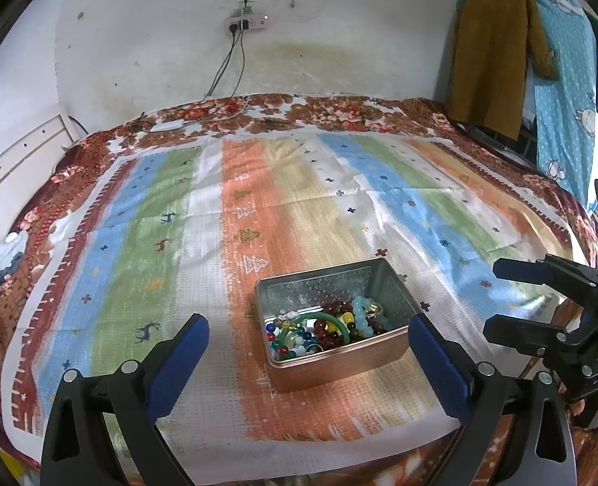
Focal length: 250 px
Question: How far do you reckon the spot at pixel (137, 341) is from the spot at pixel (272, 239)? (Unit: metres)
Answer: That's roughly 0.241 metres.

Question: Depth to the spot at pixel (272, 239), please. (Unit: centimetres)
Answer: The camera is 37.6 centimetres from the spot at pixel (272, 239).

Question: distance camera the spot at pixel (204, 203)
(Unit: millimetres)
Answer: I'd say 448 millimetres.

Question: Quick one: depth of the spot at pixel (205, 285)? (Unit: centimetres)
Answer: Roughly 29.5 centimetres from the viewpoint.

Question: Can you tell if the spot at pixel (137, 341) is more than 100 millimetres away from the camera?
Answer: yes

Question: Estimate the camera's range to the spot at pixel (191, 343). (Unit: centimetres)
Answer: The depth is 9.0 centimetres.

